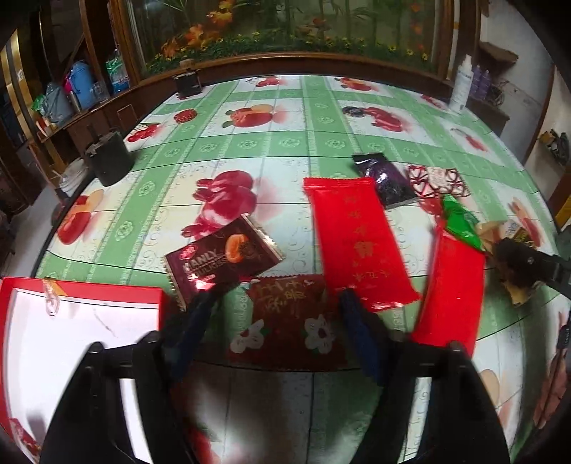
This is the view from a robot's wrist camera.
Of point (296, 95) and point (335, 247), the more distant from the viewpoint is point (296, 95).
Measured from the camera, point (288, 198) is 18.3 centimetres away.
The distance from the camera to point (311, 142) minus the distance to point (241, 244) comes out to 8.7 centimetres.
